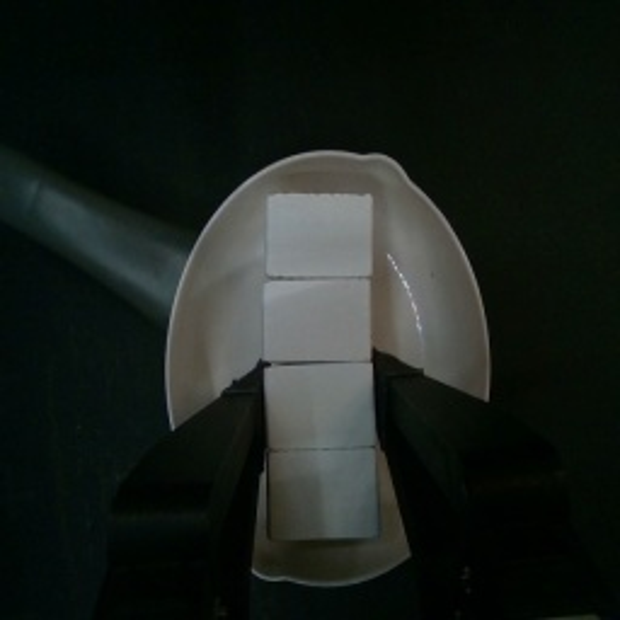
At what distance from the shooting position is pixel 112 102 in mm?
180

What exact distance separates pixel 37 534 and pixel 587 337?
0.855 feet

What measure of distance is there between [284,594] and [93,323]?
5.06 inches

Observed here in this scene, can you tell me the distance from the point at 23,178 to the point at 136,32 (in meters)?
0.078

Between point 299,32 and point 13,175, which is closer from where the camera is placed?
point 13,175

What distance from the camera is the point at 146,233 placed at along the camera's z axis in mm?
151

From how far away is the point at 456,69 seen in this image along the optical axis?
17.5 cm

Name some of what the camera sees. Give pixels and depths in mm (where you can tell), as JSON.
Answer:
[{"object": "sushi roll", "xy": [320, 316]}, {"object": "white handled bowl", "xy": [449, 291], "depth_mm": 151}]

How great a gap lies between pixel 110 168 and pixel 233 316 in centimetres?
8.4

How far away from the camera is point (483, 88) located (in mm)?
174

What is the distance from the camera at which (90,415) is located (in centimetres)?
17.6

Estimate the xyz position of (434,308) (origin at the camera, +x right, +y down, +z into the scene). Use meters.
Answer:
(0.051, -0.001, 0.158)

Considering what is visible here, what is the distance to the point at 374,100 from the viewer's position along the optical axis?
0.176m

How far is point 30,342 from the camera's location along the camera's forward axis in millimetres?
178

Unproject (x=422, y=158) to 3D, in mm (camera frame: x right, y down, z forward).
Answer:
(51, -53, 174)

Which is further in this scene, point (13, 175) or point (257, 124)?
point (257, 124)

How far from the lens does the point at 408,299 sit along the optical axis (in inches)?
6.51
